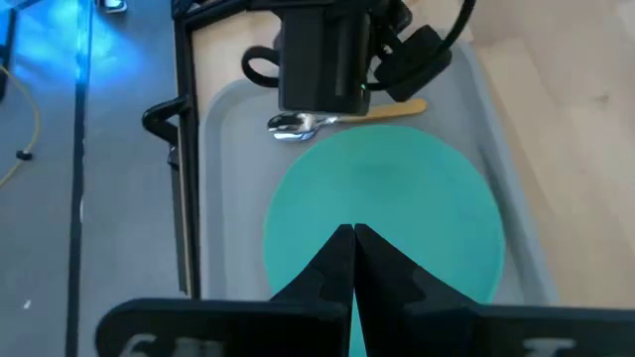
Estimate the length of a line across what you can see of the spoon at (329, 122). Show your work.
Physical size: about 19.2 cm
Endpoints: (268, 129), (421, 112)
Apparent size = sqrt((421 - 268)^2 + (129 - 112)^2) = 154 px
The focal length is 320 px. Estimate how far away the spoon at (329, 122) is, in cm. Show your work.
Depth = focal length * physical size / apparent size = 320 * 19.2 / 154 = 39.9 cm
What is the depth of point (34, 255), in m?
1.641
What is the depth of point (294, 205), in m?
0.381
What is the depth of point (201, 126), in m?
0.432
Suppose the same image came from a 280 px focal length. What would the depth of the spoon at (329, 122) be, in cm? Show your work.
Depth = focal length * physical size / apparent size = 280 * 19.2 / 154 = 34.9 cm
